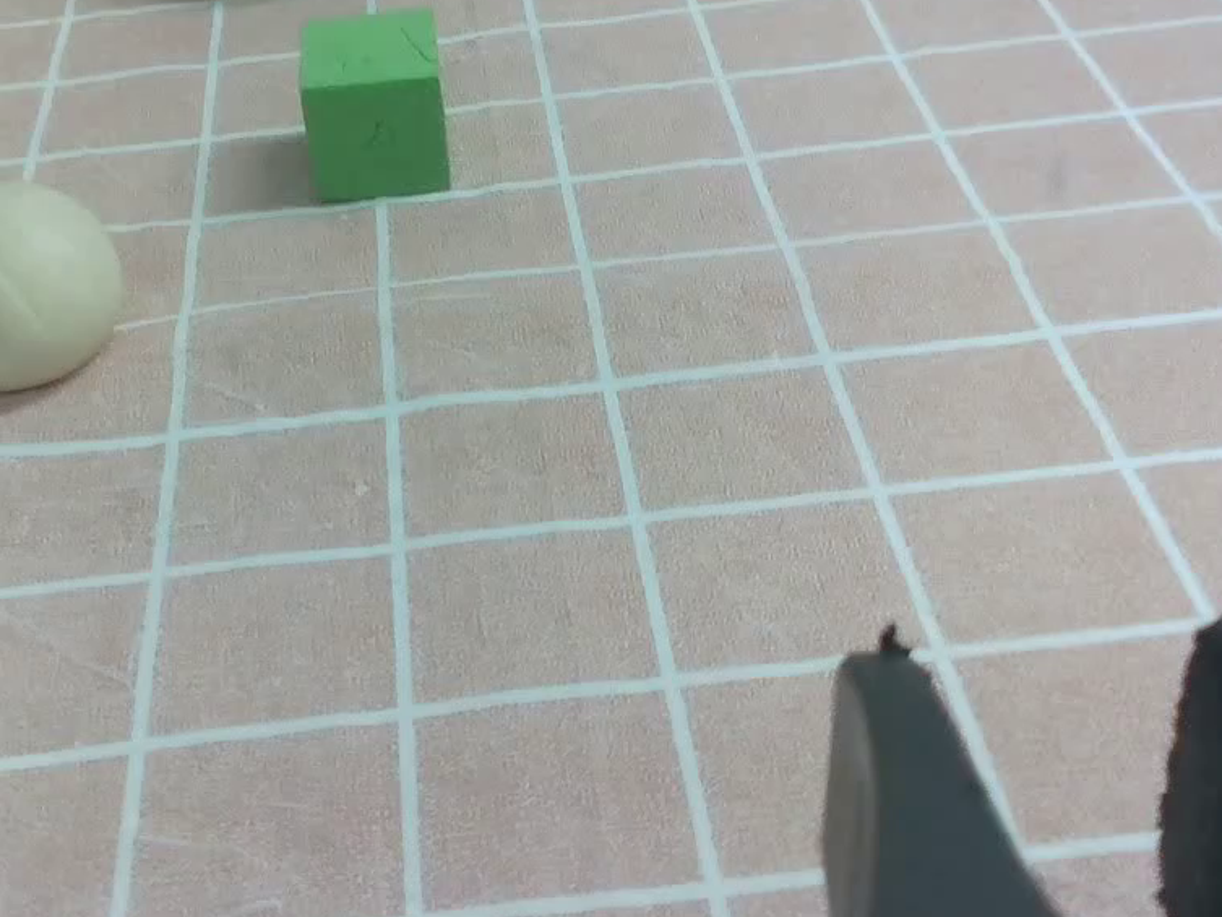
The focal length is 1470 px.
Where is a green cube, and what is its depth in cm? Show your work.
Location: (369, 55)
Edges: (364, 16), (382, 197)
Size in pixels = sqrt((382 - 364)^2 + (197 - 16)^2) = 182 px
Actual size: about 4.7 cm
Depth = focal length * actual size / size in pixels = 1470 * 4.7 / 182 = 38.0 cm
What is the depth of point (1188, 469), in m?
0.296
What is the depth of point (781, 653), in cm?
27.2
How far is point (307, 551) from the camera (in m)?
0.301
